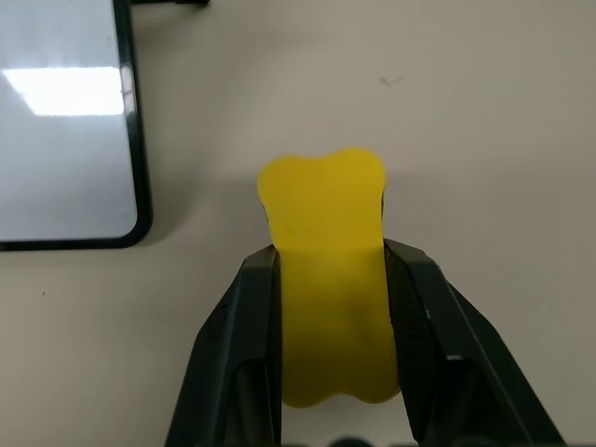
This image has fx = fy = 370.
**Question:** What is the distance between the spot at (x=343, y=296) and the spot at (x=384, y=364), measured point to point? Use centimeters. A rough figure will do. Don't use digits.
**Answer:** Two centimetres.

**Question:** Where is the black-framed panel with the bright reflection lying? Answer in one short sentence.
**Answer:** It is lying on the pale surface, in the upper left of the view.

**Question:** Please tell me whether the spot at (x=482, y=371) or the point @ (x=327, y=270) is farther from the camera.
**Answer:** The point @ (x=327, y=270).

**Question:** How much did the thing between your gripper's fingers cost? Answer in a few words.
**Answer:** Can't tell from the photo.

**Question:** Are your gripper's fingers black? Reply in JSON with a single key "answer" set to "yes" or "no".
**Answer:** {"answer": "yes"}

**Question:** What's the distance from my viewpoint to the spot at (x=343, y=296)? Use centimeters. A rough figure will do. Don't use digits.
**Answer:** Nine centimetres.

